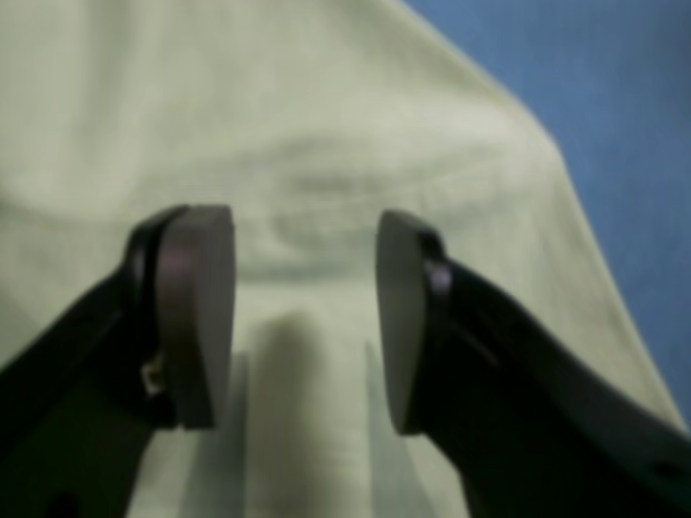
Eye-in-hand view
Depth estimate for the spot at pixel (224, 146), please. Somewhere near 16.1 centimetres.
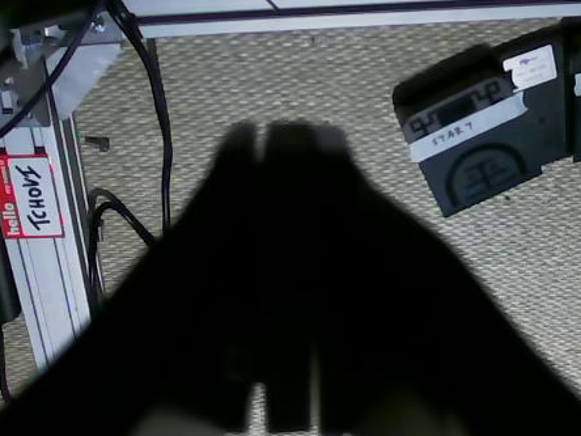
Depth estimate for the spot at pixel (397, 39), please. Somewhere near 57.7 centimetres.
